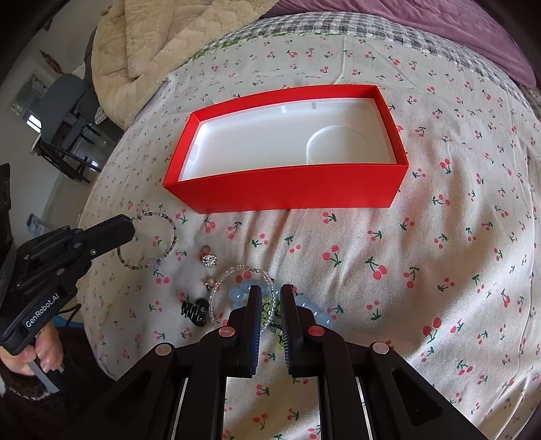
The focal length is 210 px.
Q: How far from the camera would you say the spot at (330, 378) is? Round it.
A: 5 cm.
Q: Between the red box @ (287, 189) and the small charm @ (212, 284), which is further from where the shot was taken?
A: The small charm.
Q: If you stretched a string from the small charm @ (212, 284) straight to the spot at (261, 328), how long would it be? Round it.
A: 6 cm.
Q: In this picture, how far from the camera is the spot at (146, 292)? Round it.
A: 18 cm.
